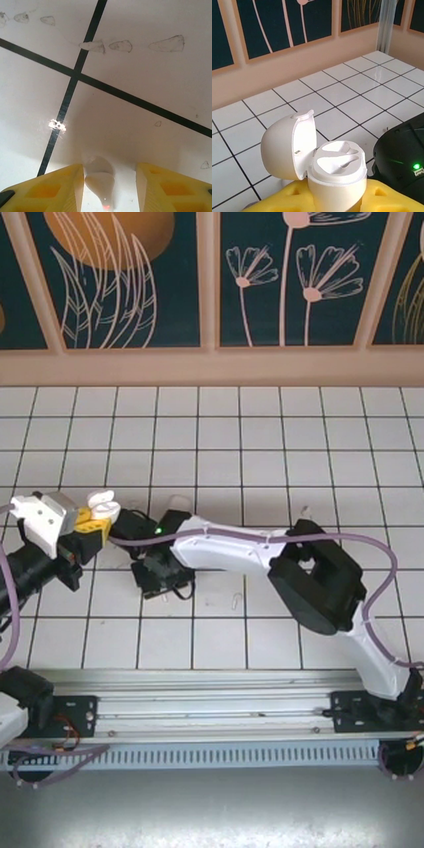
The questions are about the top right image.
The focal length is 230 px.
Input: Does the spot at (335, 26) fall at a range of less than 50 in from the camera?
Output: Yes
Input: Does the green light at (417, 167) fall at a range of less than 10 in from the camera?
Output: Yes
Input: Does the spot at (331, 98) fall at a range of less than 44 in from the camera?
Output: Yes
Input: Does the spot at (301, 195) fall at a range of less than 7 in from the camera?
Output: Yes
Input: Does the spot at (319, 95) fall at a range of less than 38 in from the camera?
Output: Yes
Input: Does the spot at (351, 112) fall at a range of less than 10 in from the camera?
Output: No
